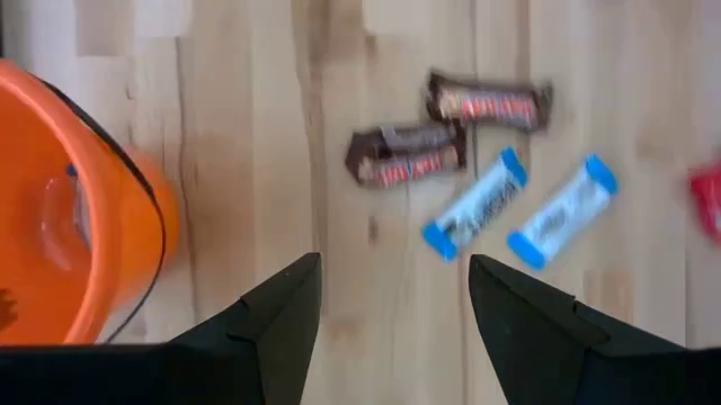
Q1. What's the planar correction from the current tool axis to the brown candy bar at 474,101?
A1. right: 71mm, then up: 36mm

Q2. Tool tip moves 84mm along its heading. Still short of the brown candy bar at 474,101 afterwards?
A2. yes

